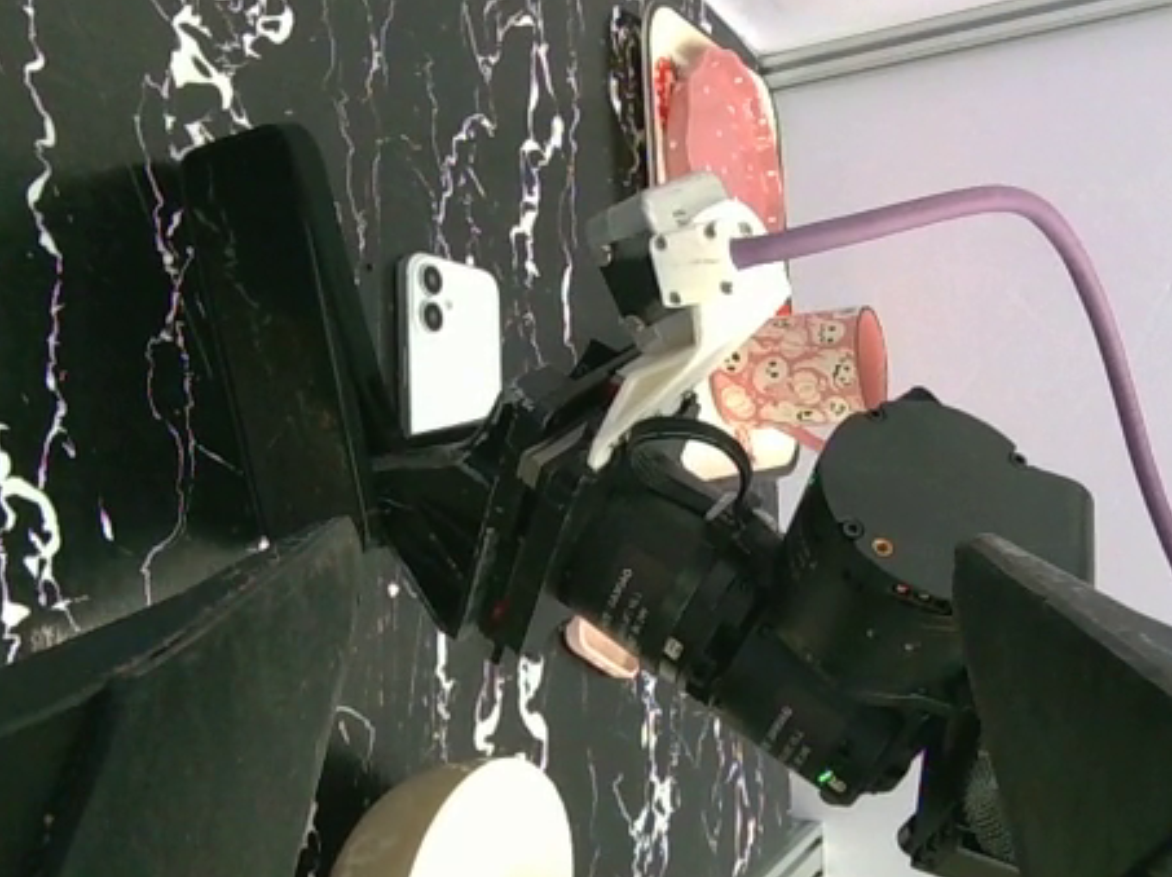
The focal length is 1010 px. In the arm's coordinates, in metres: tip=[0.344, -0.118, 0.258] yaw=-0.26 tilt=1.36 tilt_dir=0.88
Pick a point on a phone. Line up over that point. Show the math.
Phone: pixel (448, 298)
Spot straight below the gripper: left of the picture
Offset right in the picture ~ 0.235 m
Offset up in the picture ~ 0.152 m
Picture right, in the arm's axes = (cos(yaw), sin(yaw)) = (cos(-0.26), sin(-0.26)) = (0.966, -0.257)
Picture up, in the arm's axes = (-sin(yaw), cos(yaw)) = (0.257, 0.966)
Move = offset right * picture right + offset up * picture up = 0.235 * (0.966, -0.257) + 0.152 * (0.257, 0.966) = (0.266, 0.086) m
Target = tip + move = (0.344, -0.118) + (0.266, 0.086) = (0.610, -0.032) m
Length of the move = sqrt(0.266**2 + 0.086**2) = 0.280 m
Lined up before moving (within 0.02 m)? 0.280 >= 0.02, so no
